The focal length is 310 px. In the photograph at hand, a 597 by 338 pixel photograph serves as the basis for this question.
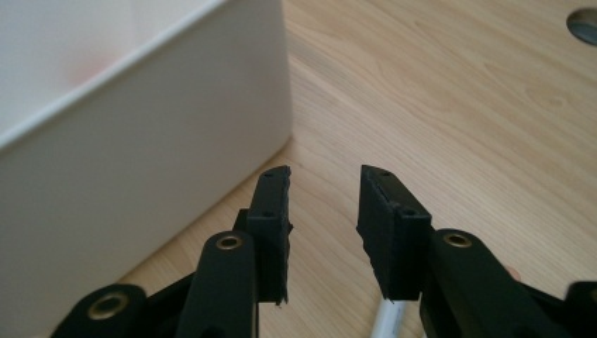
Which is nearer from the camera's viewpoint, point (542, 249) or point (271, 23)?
point (271, 23)

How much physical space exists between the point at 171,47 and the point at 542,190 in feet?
0.84

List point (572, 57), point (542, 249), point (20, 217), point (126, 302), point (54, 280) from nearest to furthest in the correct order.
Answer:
point (126, 302)
point (20, 217)
point (54, 280)
point (542, 249)
point (572, 57)

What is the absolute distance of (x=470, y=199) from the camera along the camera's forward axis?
0.22 metres

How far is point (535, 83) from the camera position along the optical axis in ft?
0.84

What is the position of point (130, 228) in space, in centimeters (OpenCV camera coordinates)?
(-9.2, 3.3, 16.7)

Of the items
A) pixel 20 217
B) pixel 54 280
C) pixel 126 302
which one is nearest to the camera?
pixel 126 302

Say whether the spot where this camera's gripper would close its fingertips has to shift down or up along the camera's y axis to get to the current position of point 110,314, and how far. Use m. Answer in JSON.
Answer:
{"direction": "down", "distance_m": 0.019}

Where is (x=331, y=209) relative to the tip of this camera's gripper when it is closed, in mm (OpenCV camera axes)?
(16, 23, 112)

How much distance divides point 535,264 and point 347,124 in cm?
16.2

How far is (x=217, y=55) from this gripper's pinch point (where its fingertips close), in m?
0.07

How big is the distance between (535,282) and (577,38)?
225 mm

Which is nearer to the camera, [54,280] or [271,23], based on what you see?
[271,23]

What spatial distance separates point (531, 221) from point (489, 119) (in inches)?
3.32

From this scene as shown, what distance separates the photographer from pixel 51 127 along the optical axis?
0.10 metres

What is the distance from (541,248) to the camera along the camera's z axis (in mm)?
204

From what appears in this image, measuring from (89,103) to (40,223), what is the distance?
5.9 cm

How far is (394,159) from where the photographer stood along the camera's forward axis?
23.7 centimetres

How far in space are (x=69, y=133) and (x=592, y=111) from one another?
1.117ft

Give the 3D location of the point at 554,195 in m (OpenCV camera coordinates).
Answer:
(0.183, 0.019, 0.217)

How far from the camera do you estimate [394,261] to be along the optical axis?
0.239 ft

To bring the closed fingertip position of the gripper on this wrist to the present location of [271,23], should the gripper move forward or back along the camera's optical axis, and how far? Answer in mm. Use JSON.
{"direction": "forward", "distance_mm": 22}

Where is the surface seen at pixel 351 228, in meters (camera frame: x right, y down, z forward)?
(0.038, 0.043, 0.218)

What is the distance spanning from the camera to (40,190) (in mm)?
109

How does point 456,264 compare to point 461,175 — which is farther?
point 461,175

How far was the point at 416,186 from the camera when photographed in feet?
0.74

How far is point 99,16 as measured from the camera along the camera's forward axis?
23.9cm
